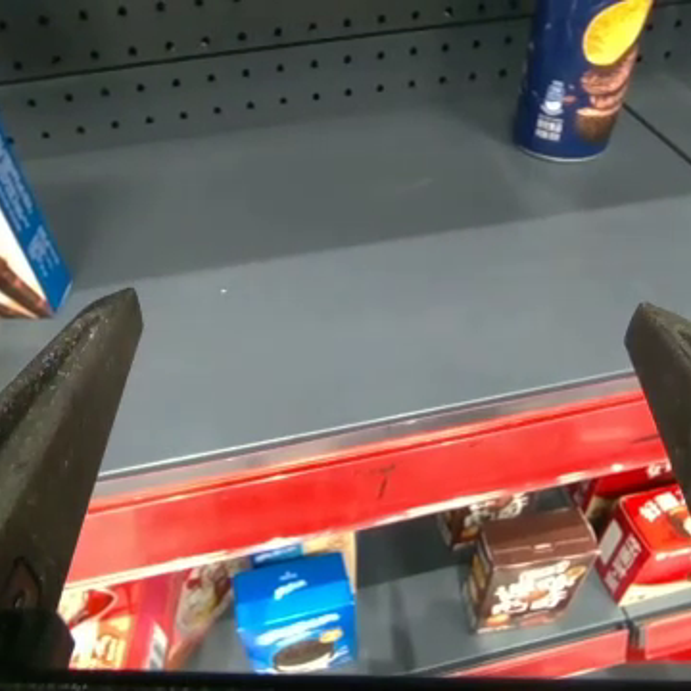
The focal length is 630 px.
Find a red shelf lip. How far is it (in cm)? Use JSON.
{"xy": [177, 517], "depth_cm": 27.1}
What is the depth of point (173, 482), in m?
0.267
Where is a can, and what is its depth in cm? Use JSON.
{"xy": [588, 29], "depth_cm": 35.2}
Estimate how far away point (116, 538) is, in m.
0.268
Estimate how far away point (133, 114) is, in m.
0.437
